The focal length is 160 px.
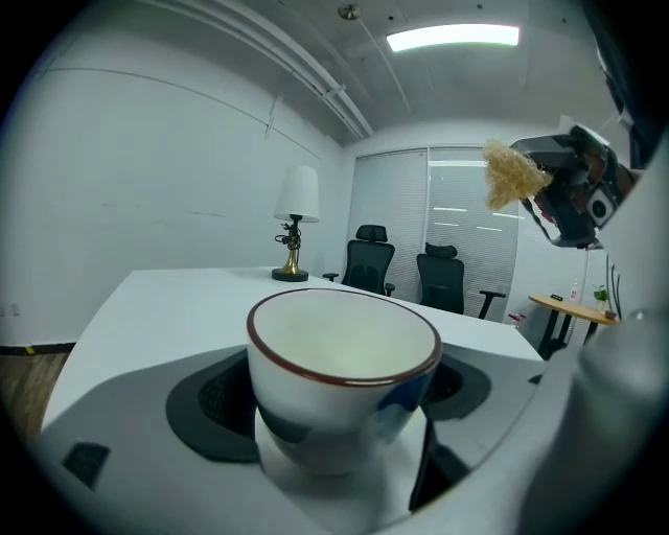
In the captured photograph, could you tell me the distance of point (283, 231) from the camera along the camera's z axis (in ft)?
5.917

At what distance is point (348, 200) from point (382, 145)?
3.387 feet

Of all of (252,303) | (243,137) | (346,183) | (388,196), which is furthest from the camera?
(346,183)

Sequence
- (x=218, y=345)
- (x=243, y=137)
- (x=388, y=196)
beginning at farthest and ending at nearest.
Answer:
(x=388, y=196), (x=243, y=137), (x=218, y=345)

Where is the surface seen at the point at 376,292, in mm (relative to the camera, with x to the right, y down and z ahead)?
(425, 288, 1661)

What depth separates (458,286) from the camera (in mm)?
1307

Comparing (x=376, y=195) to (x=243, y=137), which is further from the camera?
(x=376, y=195)

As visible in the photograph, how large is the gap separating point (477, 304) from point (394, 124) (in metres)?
2.814

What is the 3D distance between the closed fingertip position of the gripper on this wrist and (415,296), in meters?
2.072

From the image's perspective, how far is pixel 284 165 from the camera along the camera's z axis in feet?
5.379

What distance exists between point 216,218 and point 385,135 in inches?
102.65

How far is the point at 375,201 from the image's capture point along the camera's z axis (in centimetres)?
219.0

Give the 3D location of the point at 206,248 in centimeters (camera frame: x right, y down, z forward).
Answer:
(-114.1, -15.1, 114.5)

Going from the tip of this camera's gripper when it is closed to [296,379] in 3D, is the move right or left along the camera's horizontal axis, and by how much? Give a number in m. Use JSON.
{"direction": "left", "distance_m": 0.024}

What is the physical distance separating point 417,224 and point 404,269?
61.1cm

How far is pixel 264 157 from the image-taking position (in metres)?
1.422

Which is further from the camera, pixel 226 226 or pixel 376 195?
pixel 376 195

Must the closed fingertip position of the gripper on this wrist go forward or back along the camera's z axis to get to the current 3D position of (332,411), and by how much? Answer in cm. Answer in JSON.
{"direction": "back", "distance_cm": 6.0}

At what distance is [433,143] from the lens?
1.643 meters

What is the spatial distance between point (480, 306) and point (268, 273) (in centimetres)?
213.4

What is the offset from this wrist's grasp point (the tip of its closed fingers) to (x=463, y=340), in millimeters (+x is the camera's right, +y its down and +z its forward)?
(210, 76, 106)

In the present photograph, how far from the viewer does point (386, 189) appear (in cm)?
209.2

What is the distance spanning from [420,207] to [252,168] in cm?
201.0

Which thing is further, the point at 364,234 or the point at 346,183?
the point at 346,183

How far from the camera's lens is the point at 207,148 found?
0.948 meters

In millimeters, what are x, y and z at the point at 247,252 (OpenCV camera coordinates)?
(-912, -133, 1471)

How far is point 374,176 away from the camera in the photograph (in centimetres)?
217.5
